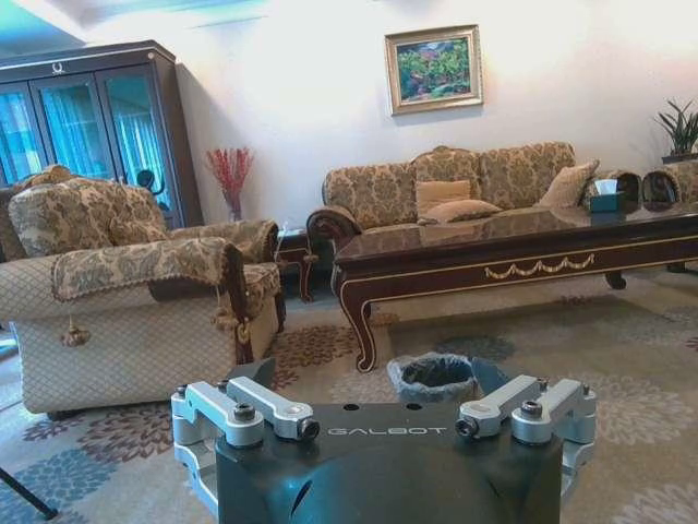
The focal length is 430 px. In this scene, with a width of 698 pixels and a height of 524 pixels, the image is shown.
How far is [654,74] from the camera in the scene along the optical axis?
365.6 centimetres

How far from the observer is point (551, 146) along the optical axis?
349.1cm

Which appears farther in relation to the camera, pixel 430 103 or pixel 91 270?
pixel 430 103

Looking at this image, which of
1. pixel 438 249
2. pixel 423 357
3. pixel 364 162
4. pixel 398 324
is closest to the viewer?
pixel 423 357

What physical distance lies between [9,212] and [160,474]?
3.690 feet

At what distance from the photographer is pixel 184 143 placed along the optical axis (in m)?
3.655

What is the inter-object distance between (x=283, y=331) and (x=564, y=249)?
5.189 feet

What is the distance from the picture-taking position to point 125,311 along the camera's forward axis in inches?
63.85

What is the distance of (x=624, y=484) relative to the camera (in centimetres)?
102.9

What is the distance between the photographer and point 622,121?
146.51 inches

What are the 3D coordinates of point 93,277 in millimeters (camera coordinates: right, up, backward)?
(-896, -35, -1480)

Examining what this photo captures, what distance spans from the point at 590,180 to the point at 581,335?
60.83 inches

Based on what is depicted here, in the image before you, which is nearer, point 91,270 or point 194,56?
point 91,270

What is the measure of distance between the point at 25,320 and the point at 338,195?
236.1 cm

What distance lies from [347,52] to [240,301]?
275.1 cm

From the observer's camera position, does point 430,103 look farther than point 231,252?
Yes

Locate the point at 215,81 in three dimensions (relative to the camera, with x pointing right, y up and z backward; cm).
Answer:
(-117.2, 160.2, -367.7)

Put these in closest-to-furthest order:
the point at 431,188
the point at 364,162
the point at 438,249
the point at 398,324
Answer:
the point at 438,249
the point at 398,324
the point at 431,188
the point at 364,162

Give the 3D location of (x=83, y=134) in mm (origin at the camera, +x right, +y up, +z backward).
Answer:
(-2164, 1071, -3436)

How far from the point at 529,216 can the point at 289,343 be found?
1.467 metres

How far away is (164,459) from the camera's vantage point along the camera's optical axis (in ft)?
4.561

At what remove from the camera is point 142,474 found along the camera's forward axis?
131.7 centimetres

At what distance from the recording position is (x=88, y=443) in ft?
5.065
